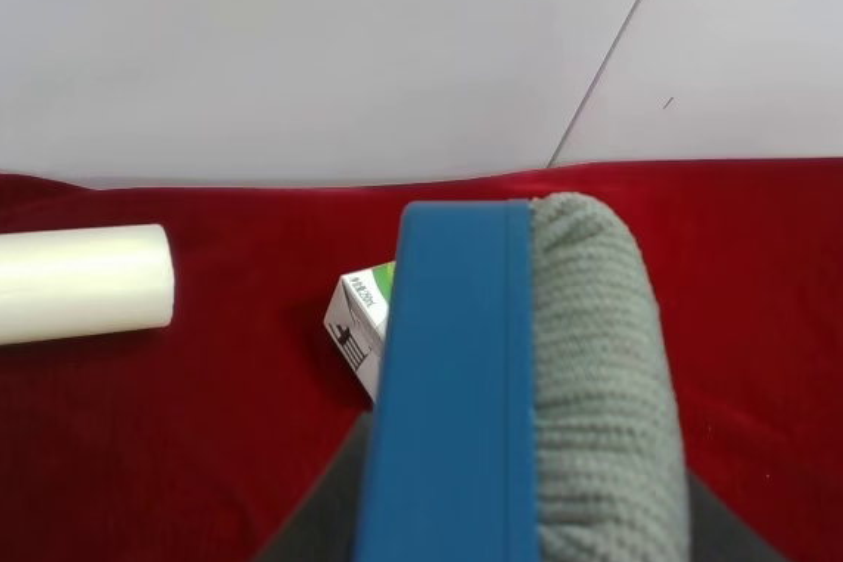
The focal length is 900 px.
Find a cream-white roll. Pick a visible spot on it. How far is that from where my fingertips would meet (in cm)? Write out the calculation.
Where the fingertips would meet: at (499, 473), depth ≈ 12.0 cm
Cream-white roll: at (77, 283), depth ≈ 39.6 cm
Forward = object depth - fingertip depth = 39.6 - 12.0 = 27.6 cm
Right of the fingertips ≈ -17.6 cm
Down from the fingertips ≈ -1.9 cm
Distance = sqrt(forward^2 + right^2 + down^2) = sqrt(27.6^2 + (-17.6)^2 + (-1.9)^2) = 32.8 cm
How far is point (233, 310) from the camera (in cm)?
46.4
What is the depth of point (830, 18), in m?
0.67
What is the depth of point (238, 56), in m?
0.49
